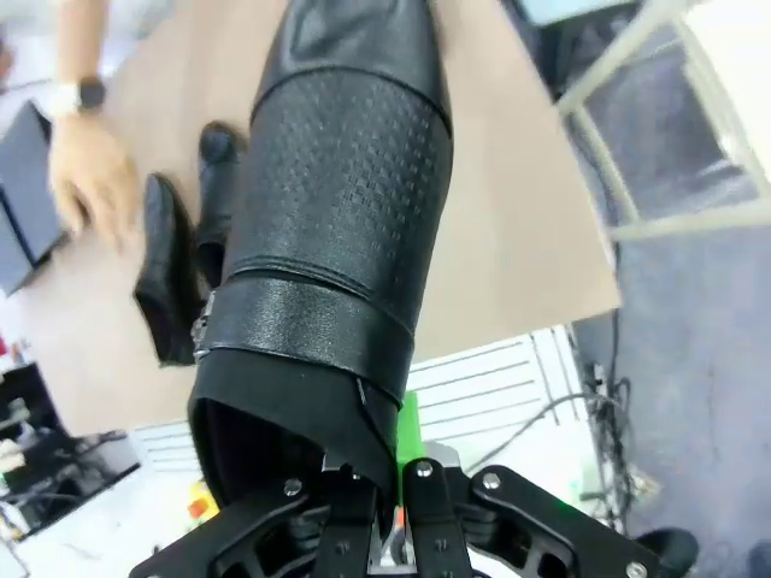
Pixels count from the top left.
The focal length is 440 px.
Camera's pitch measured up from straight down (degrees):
23 deg
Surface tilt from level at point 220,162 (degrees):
25 deg
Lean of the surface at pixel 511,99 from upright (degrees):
90 deg
